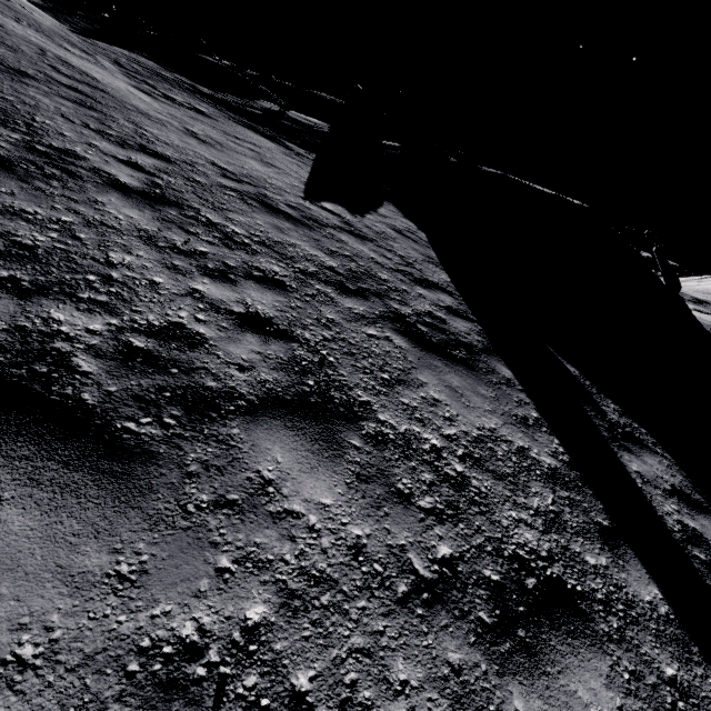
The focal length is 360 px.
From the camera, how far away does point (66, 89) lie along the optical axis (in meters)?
7.35

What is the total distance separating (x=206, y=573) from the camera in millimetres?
1764

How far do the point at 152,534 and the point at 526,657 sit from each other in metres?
2.25

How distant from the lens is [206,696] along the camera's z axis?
144cm

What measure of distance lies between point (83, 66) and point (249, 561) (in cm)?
1349

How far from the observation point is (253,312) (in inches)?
149

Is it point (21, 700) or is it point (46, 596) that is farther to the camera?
point (46, 596)

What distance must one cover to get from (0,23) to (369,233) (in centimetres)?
1065

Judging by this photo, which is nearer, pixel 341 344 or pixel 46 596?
pixel 46 596

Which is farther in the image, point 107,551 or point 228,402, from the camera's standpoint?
point 228,402

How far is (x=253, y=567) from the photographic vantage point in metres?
1.88

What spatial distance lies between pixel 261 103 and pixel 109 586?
27.1m

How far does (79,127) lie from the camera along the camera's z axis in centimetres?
595

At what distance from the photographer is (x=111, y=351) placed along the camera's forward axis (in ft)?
8.50

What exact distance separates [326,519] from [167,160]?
704 cm

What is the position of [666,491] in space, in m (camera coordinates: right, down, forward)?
(3.99, 1.75, 4.57)

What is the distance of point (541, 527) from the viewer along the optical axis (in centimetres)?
306

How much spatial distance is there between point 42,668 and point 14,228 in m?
3.56

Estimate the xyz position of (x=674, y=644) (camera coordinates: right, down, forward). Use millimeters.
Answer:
(2404, 2178, 2676)

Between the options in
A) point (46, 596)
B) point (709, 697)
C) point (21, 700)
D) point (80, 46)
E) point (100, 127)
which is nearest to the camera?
point (21, 700)

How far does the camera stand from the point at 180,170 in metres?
6.37

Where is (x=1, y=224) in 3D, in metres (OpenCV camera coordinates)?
(-3.16, -1.17, 3.18)

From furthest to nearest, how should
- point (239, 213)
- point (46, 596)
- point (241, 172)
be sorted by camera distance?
point (241, 172) → point (239, 213) → point (46, 596)
